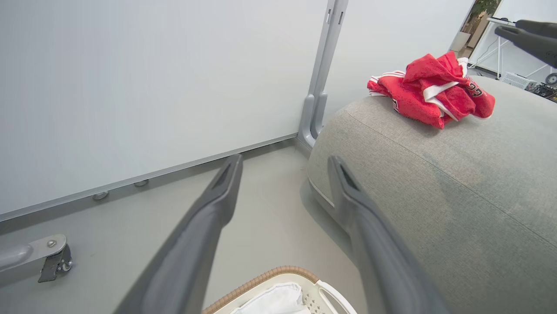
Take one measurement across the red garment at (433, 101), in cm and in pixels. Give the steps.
Physical size ≈ 13.8 cm
Edges: (422, 57), (440, 128)
Apparent size = √((440 - 422)² + (128 - 57)²) = 73 px
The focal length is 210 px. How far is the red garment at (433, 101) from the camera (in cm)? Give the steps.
Distance from the camera = focal length × physical size / apparent size = 210 × 13.8 / 73 = 39.7 cm
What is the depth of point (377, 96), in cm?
52.4
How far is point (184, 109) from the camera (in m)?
0.525
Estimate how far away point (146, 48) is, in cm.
40.8
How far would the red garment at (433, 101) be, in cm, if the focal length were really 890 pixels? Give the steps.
Distance from the camera = focal length × physical size / apparent size = 890 × 13.8 / 73 = 168.2 cm
